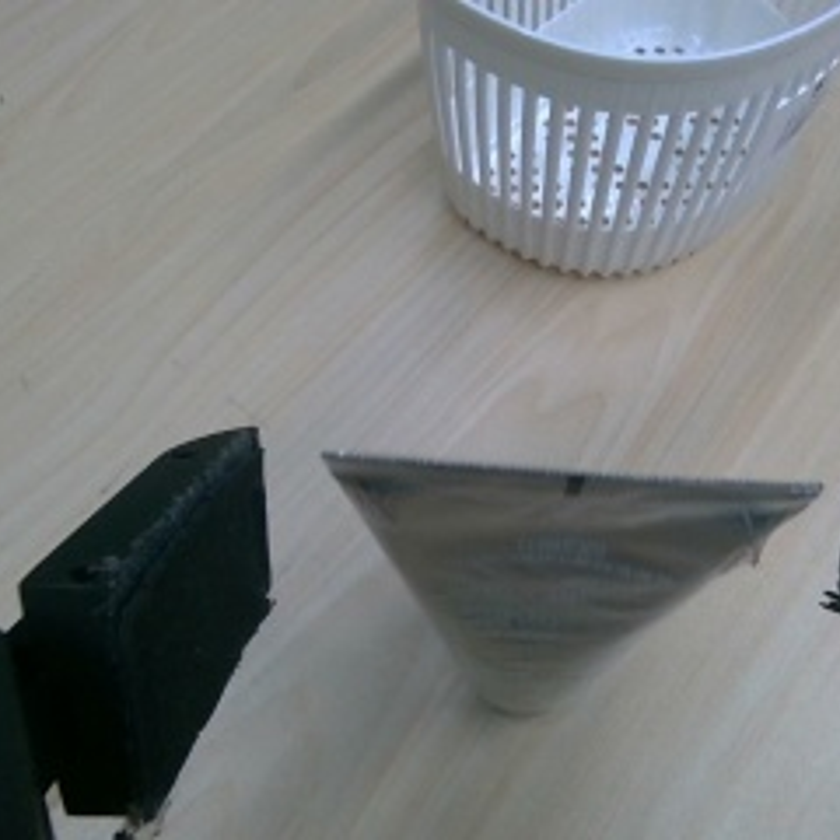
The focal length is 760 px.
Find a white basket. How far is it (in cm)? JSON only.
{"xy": [642, 120], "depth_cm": 20.2}
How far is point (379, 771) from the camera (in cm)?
20.9
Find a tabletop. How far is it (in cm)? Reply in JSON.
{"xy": [12, 264], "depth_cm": 28.1}
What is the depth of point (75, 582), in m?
0.07
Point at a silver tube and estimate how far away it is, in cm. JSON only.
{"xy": [554, 568], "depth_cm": 11.5}
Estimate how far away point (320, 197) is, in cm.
29.5
